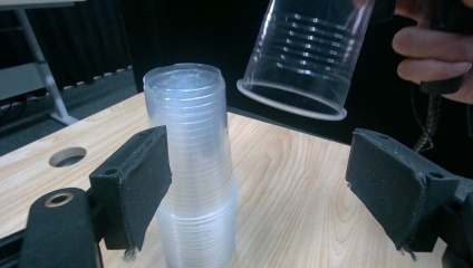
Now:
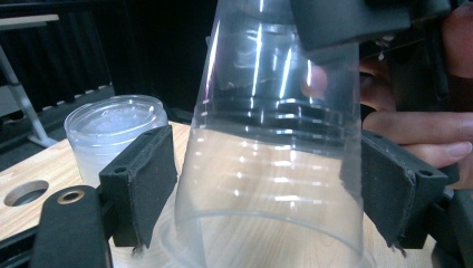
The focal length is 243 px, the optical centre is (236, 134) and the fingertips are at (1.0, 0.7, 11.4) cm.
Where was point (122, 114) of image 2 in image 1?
[188, 77]
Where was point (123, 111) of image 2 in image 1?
[188, 75]
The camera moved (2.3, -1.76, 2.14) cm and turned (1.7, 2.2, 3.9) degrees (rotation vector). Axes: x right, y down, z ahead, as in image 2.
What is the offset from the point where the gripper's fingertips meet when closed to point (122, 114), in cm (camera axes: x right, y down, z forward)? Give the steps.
Same point in image 1: (188, 77)
Lens distortion: small
Without the rotation = (188, 77) rotated by (-1.7, -2.2, -3.9) degrees = (175, 88)
Disparity in x = 175 − 122 = 53 px
Pixels from centre = 175 − 236 = -61 px
Depth = (focal length × move right − pixels from centre × move ahead) ÷ disparity = (243 × 2.3 − (-61) × 2.14) ÷ 53 = (558.9 − (-130.54)) ÷ 53 = 689.44 ÷ 53 = 13.0 cm
Right of the camera = (x − centre x) × depth ÷ focal length = (122 − 236) × 13.0 ÷ 243 = -6.1 cm
Down from the camera = (y − centre y) × depth ÷ focal length = (114 − 134) × 13.0 ÷ 243 = -1.1 cm
From the fingertips = (right, down, depth) − fingertips = (-6.1, -1.1, 13.0) − (1.0, 0.7, 11.4) = (-7.1, -1.8, 1.6) cm
If I closed now, would that point be between the fingertips? no
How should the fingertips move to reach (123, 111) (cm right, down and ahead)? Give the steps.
Same point in image 1: (188, 75)
Lens distortion: small
Without the rotation = (188, 75) rotated by (-1.7, -2.2, -3.9) degrees = (175, 86)
Disparity in x = 175 − 123 = 52 px
Pixels from centre = 175 − 236 = -61 px
Depth = (focal length × move right − pixels from centre × move ahead) ÷ disparity = (243 × 2.3 − (-61) × 2.14) ÷ 52 = (558.9 − (-130.54)) ÷ 52 = 689.44 ÷ 52 = 13.3 cm
Right of the camera = (x − centre x) × depth ÷ focal length = (123 − 236) × 13.3 ÷ 243 = -6.2 cm
Down from the camera = (y − centre y) × depth ÷ focal length = (111 − 134) × 13.3 ÷ 243 = -1.3 cm
From the fingertips = (right, down, depth) − fingertips = (-6.2, -1.3, 13.3) − (1.0, 0.7, 11.4) = (-7.2, -2.0, 1.9) cm
If I closed now, would that point be between the fingertips? no
